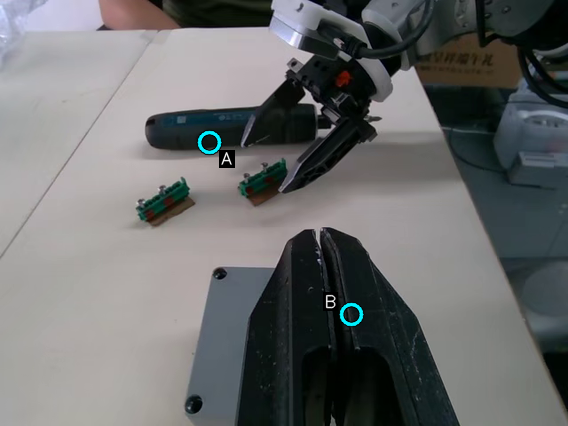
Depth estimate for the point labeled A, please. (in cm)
34.9 cm
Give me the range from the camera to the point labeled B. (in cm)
6.3 cm
